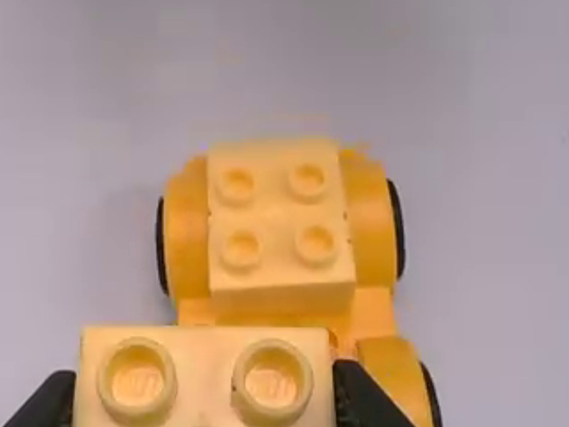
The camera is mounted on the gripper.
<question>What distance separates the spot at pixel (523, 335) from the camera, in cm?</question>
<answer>Approximately 18.7 centimeters.</answer>
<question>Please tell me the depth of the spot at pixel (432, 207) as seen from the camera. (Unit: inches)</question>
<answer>The depth is 8.1 inches.</answer>
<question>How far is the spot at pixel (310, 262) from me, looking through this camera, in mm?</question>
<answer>Close to 151 millimeters.</answer>
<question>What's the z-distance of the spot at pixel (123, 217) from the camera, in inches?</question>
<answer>Looks like 8.1 inches.</answer>
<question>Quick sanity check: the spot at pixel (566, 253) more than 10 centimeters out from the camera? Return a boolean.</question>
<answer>true</answer>
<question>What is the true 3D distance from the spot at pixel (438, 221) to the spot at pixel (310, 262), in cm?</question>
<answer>About 6.4 centimeters.</answer>
